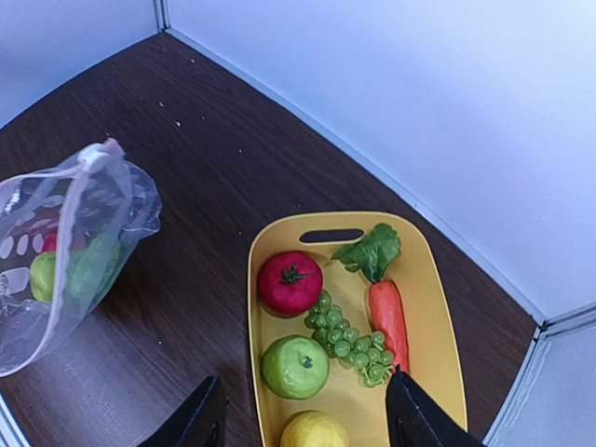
Answer this for the image: the orange carrot at (387, 315) closer to the camera than the green apple at (294, 367)?
(A) No (B) Yes
A
Answer this for the image: the yellow fruit at (314, 430) closer to the camera than the red tomato at (290, 282)?
(A) No (B) Yes
B
Answer this for the image: the surface at (422, 59) closer to the camera than the surface at (169, 430)?
(A) Yes (B) No
B
Answer this for the image: the surface at (319, 217) closer to the camera than the surface at (271, 13)?
(A) No (B) Yes
B
Answer this for the image: the surface at (196, 264) closer to the camera than the surface at (299, 62)?
(A) Yes (B) No
A
depth from camera for the surface at (180, 337)
(A) 36.8 cm (B) 20.3 cm
A
how far the orange carrot at (387, 315) from the yellow fruit at (314, 430)
(A) 5.8 cm (B) 9.9 cm (C) 16.9 cm
C
